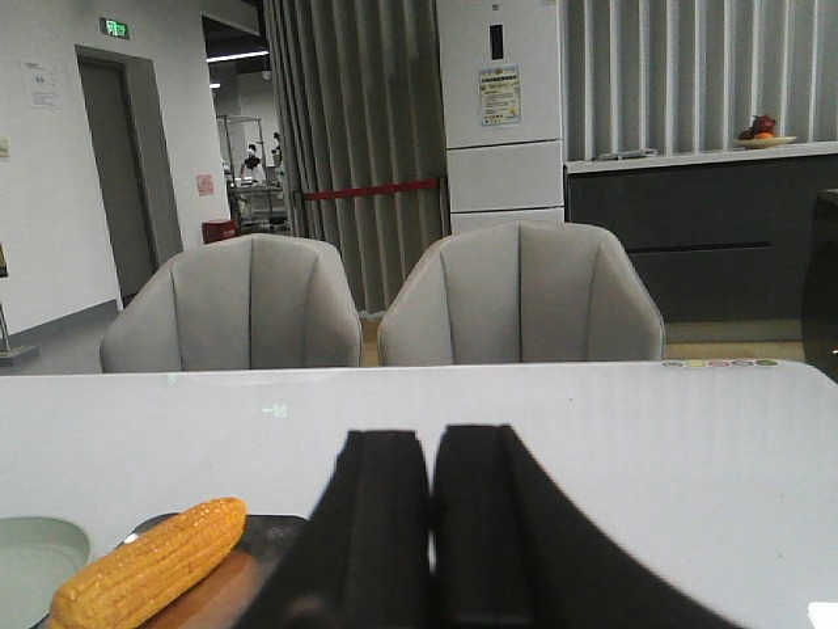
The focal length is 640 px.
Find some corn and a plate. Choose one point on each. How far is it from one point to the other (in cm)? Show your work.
Corn: pixel (123, 589), depth ≈ 36.7 cm
Plate: pixel (45, 551), depth ≈ 52.1 cm
Difference in the image plane ≈ 13.7 cm
Depth difference = 52.1 − 36.7 = 15.4 cm
Straight-line distance = √(difference in the image plane² + depth difference²) = √(13.7² + 15.4²) = 20.6 cm
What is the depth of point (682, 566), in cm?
45.7
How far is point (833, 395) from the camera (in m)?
0.72
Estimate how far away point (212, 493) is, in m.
0.62
